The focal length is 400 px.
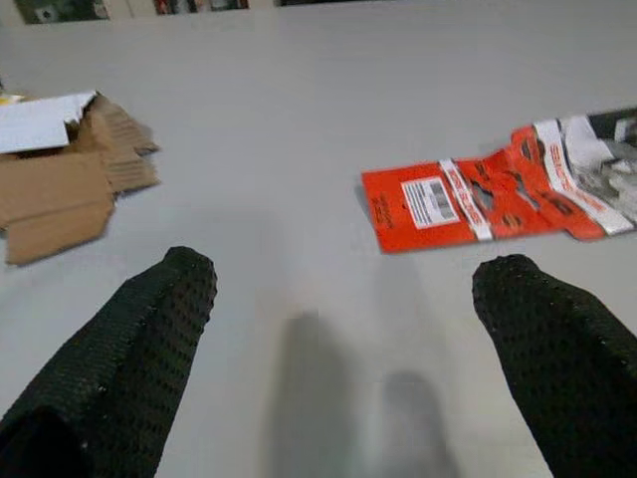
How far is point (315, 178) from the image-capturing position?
0.207 meters

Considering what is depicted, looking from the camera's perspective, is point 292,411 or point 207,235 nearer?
point 292,411

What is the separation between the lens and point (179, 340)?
0.078 metres

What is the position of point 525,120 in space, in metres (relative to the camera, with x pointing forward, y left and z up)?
(0.234, -0.122, 0.064)

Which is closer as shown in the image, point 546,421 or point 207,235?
point 546,421

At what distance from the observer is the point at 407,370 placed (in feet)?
0.404

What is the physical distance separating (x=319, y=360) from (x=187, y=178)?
135 millimetres

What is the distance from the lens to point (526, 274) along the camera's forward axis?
3.31 inches

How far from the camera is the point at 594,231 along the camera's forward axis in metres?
0.164

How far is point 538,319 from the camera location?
0.248 ft

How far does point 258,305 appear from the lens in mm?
148

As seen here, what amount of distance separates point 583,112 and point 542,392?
223mm

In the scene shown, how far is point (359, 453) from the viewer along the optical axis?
0.106m

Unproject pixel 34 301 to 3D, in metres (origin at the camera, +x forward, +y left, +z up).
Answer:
(0.159, 0.114, -0.029)

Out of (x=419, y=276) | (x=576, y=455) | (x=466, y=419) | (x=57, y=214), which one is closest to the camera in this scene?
(x=576, y=455)

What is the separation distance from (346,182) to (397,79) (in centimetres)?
13.8

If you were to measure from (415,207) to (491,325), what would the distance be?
0.096 m

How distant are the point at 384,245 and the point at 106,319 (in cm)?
11.9

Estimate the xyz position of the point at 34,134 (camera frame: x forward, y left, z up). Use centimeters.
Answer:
(22.6, 16.2, 5.4)

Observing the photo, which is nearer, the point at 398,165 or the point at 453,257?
the point at 453,257

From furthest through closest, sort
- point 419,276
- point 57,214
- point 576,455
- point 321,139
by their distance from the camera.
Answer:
point 321,139 > point 57,214 > point 419,276 > point 576,455

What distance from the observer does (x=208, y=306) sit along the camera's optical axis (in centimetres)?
9.5

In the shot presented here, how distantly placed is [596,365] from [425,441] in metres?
0.060
